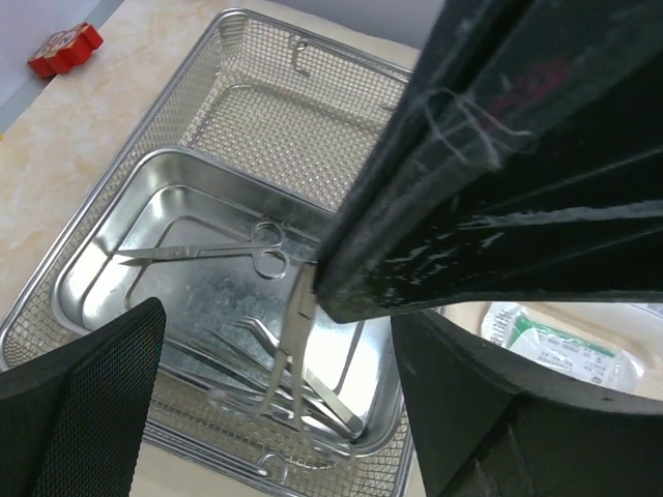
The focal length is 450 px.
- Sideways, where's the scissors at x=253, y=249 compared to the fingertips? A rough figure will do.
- left by 0.02 metres
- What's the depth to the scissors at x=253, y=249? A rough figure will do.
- 0.37 metres
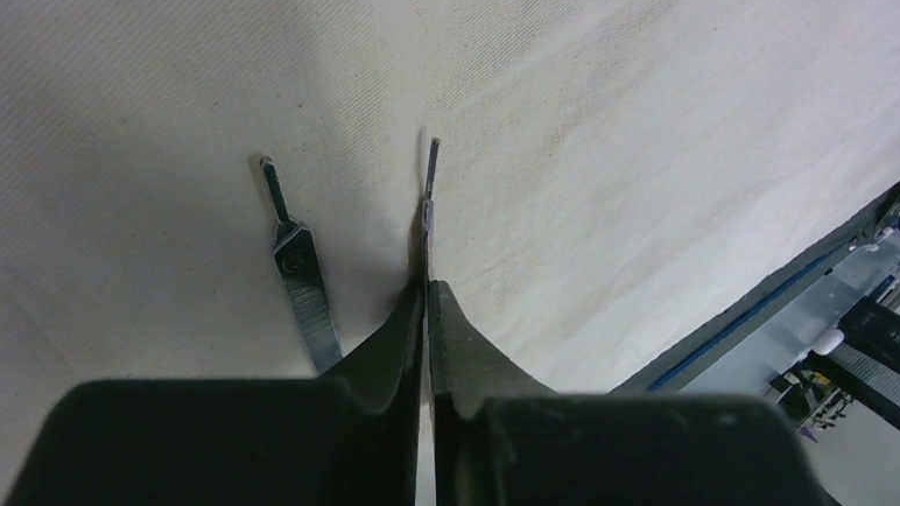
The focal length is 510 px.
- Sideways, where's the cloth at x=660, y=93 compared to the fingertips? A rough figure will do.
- right by 0.07 metres
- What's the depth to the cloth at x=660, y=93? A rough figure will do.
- 0.16 metres
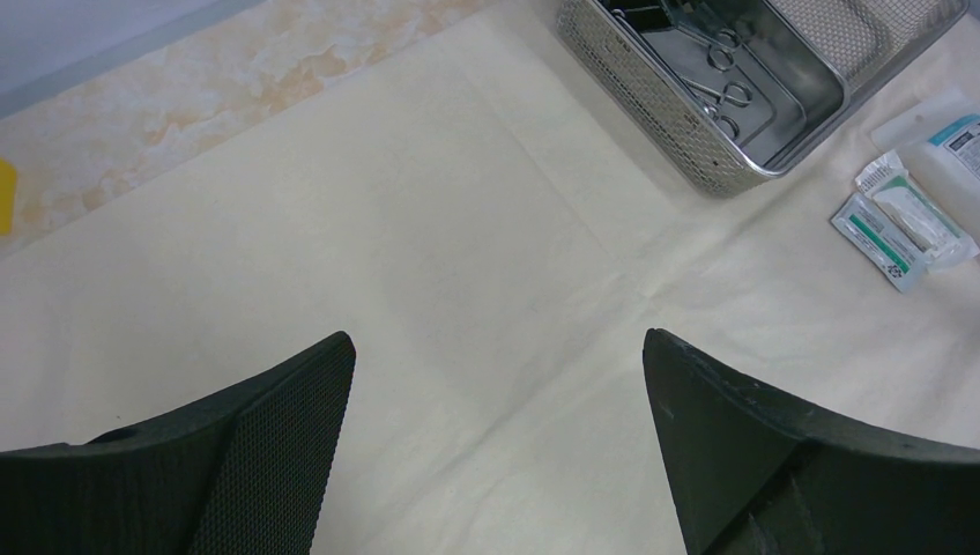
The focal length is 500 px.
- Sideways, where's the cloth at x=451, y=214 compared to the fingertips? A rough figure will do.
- left by 0.04 metres
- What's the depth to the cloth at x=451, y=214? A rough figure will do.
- 0.40 metres
